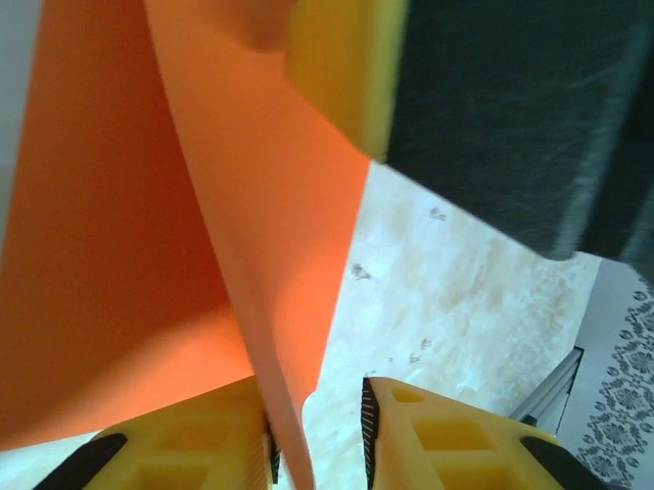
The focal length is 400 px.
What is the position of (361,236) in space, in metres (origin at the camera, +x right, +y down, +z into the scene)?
(0.015, -0.004, 0.148)

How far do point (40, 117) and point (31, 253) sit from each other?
1.03 inches

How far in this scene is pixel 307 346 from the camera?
0.144 metres

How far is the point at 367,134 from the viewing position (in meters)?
0.067

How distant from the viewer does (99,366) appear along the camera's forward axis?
0.308 ft

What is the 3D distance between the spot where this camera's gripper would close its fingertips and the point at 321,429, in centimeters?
8.2

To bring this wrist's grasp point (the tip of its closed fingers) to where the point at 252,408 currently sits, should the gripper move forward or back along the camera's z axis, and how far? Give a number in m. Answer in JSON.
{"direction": "back", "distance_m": 0.020}

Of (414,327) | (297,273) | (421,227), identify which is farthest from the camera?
(414,327)

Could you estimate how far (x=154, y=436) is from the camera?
2.55 inches

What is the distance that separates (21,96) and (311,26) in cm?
5.4

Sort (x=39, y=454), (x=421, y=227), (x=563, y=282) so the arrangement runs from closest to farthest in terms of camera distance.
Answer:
(x=39, y=454), (x=421, y=227), (x=563, y=282)

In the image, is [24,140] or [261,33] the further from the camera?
[261,33]

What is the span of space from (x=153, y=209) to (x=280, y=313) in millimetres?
54

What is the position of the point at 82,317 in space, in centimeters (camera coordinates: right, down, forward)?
(-5.3, 1.5, 8.8)

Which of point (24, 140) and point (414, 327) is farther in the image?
point (414, 327)

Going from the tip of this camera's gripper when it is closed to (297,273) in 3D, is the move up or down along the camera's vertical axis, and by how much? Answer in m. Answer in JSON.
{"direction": "up", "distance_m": 0.026}

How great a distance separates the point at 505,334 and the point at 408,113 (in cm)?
28.7

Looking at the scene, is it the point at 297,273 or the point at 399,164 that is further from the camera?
the point at 297,273

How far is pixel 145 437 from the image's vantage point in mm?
64

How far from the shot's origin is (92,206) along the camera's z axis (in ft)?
0.274

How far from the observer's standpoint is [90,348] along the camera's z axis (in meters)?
0.091

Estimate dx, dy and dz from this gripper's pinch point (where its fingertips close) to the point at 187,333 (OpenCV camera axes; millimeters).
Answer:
(-36, -11, 14)

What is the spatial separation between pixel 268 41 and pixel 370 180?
60 mm

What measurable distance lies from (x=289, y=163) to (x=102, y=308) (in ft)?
0.200

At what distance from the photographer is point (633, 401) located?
558mm

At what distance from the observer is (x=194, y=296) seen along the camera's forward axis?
0.349 ft

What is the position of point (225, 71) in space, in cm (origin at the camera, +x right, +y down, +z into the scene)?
(-2.2, -4.2, 9.5)
